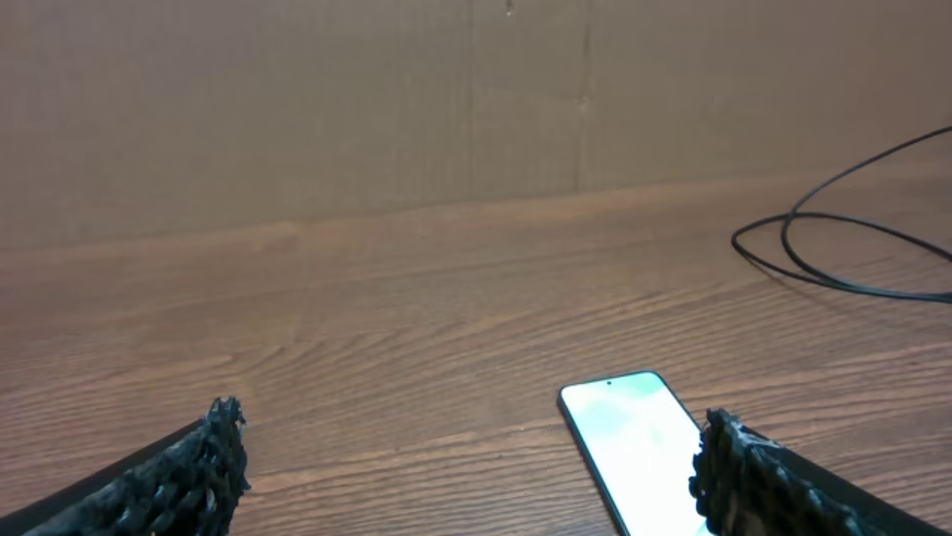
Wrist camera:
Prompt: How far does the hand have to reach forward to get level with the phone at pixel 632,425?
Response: 15.8 cm

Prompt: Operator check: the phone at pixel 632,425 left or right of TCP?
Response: right

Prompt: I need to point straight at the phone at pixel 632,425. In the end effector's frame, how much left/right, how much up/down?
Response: 9.8 cm to the right / 14.8 cm down

